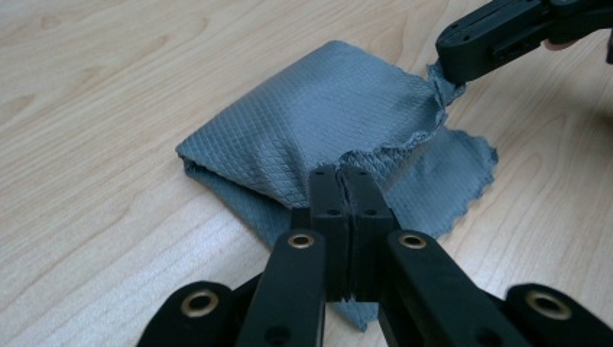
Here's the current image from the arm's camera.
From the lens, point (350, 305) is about 11.5 centimetres away.
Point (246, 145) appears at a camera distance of 12.1 centimetres.
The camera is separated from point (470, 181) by 16.8 centimetres.
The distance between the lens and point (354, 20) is 24.4 centimetres.
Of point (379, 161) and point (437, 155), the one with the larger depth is point (437, 155).
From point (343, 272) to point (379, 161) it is 4.5 centimetres.
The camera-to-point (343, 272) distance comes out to 7.7 centimetres.
